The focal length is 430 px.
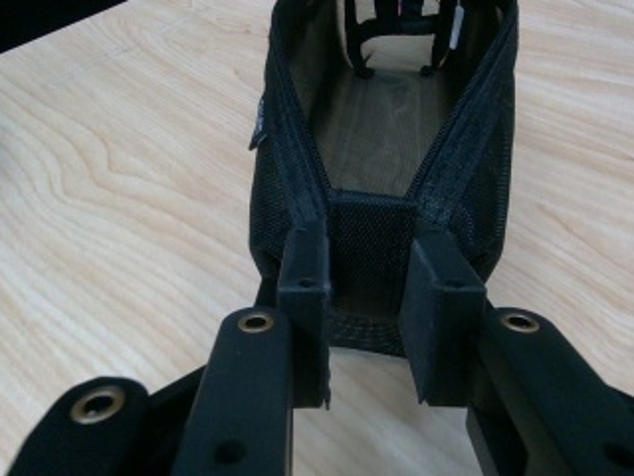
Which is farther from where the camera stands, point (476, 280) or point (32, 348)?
point (32, 348)

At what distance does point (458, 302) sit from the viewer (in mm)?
73

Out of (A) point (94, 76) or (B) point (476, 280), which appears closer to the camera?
(B) point (476, 280)

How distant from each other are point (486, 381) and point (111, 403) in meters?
0.059

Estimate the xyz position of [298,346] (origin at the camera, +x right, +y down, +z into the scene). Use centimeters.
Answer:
(-0.3, 1.9, 7.6)

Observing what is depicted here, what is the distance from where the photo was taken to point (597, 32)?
0.959 ft

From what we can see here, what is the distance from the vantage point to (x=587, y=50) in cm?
27.8

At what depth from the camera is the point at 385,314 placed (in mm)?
98

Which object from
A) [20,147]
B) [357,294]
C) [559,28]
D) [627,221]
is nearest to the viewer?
[357,294]

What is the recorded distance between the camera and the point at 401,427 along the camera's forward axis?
0.449ft

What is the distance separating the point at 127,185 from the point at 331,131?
11.0cm

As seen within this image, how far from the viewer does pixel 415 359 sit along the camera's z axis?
8.5 cm

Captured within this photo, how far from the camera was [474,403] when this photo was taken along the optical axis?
0.076 meters

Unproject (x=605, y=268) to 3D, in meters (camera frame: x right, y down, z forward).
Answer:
(0.116, 0.012, 0.170)

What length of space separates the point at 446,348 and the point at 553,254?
0.413 feet

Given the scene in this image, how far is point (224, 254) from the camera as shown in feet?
0.619

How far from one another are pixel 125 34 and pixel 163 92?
10.5 centimetres

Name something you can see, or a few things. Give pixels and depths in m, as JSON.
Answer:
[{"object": "case", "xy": [387, 139], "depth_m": 0.225}]
